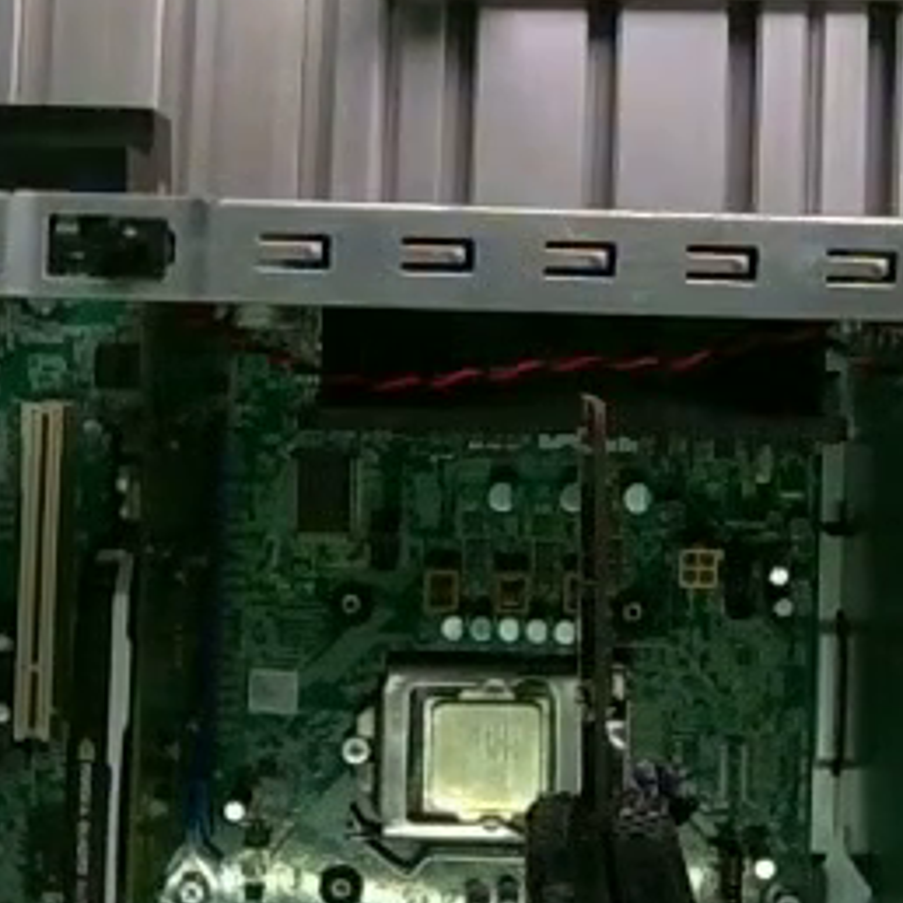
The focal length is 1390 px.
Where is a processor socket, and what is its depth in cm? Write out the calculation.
Position in the image: (474, 733)
Endpoints: (479, 663), (479, 841)
Size in pixels = 841 - 663 = 178 px
True size: about 4.8 cm
Depth = focal length * true size / size in pixels = 1390 * 4.8 / 178 = 37.5 cm
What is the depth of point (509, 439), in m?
0.370
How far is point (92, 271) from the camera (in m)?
0.214
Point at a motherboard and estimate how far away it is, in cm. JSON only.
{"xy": [243, 638], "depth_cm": 36.8}
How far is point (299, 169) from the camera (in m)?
0.385
